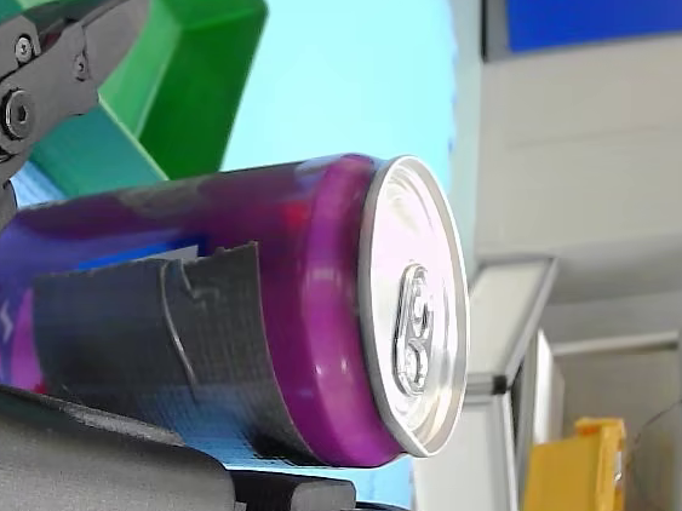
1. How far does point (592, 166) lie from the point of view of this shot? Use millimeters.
About 2025 millimeters.
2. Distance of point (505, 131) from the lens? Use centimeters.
About 218.5 centimeters.
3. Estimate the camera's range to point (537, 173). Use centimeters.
About 208.2 centimeters.
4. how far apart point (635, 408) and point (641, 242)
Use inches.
About 14.9 inches.
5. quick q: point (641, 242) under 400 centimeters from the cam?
Yes.
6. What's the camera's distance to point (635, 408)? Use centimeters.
About 182.7 centimeters.
